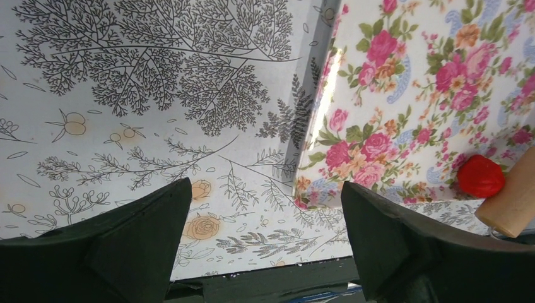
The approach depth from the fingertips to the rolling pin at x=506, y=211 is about 51 millimetres.
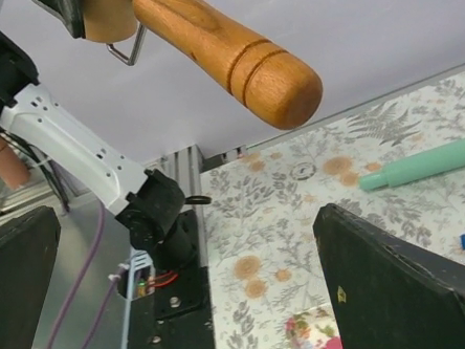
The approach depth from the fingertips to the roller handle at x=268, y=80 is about 52 millimetres.
